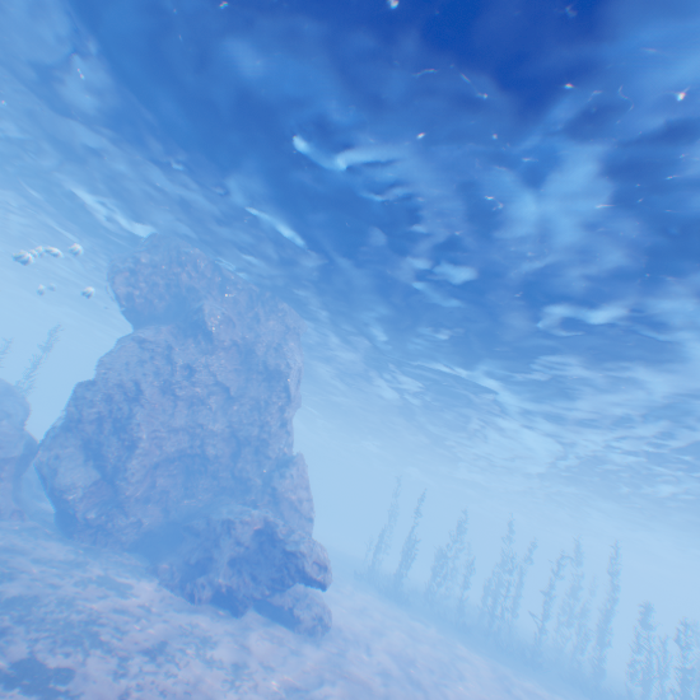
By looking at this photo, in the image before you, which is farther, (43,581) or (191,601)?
(191,601)

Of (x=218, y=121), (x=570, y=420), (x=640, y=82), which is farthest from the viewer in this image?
(x=570, y=420)

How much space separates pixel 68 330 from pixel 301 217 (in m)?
64.9

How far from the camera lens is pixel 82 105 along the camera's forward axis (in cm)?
1306

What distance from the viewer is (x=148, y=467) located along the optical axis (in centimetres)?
1557

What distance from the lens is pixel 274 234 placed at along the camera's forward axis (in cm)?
1580

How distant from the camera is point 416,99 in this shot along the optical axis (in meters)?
8.86

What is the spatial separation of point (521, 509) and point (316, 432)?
105 ft

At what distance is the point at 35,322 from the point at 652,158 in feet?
285

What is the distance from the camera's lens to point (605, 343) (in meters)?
14.2

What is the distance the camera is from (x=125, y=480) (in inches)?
582

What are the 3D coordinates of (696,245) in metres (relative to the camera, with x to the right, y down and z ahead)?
(7.93, -2.38, 9.52)

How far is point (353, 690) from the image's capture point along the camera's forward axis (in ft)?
36.7

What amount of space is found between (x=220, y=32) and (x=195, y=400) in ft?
42.7

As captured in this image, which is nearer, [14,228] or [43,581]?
[43,581]

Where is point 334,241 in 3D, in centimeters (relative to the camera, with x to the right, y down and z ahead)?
(-58, -386, 1471)

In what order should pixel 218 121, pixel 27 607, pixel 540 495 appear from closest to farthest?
1. pixel 27 607
2. pixel 218 121
3. pixel 540 495

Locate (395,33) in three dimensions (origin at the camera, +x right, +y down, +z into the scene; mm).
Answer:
(840, -5921, 7862)

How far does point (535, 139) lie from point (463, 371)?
13.5m

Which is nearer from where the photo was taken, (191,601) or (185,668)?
(185,668)

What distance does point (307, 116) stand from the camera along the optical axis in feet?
33.7

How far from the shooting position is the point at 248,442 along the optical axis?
59.7 ft

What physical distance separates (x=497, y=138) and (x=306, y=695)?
13.9 meters
